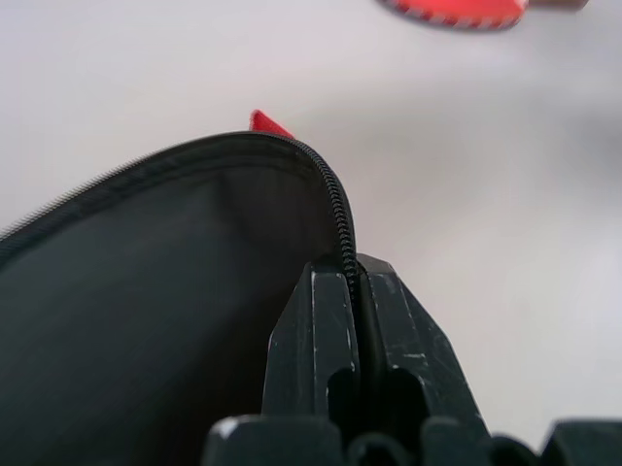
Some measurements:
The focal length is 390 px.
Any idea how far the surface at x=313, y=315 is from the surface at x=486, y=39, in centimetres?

38.7 cm

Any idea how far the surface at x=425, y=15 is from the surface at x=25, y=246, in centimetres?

37.3 cm

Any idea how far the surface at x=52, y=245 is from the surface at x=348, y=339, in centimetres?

17.7 cm

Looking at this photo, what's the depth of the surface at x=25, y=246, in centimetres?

18.2 cm

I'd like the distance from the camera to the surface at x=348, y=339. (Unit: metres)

0.063 m

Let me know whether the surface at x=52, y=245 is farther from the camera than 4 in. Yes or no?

yes

